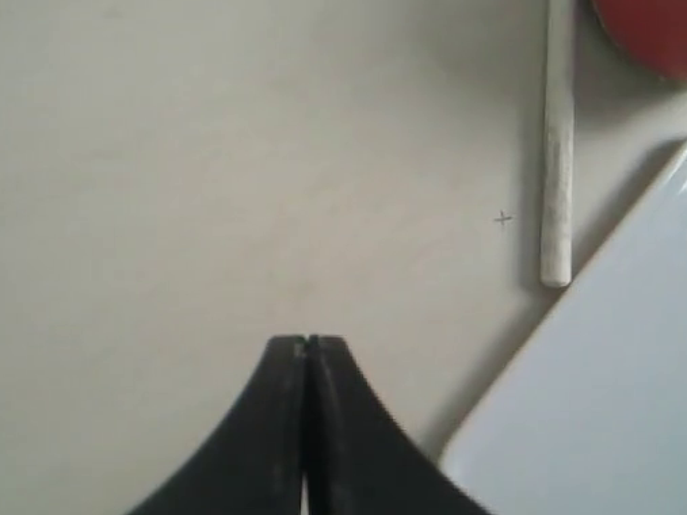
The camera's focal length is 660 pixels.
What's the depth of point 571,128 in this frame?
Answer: 360 millimetres
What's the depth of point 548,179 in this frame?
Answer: 357 millimetres
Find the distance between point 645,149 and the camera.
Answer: 372 millimetres
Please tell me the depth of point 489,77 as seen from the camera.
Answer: 352 millimetres
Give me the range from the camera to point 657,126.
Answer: 374 millimetres
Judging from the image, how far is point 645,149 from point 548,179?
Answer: 61 millimetres
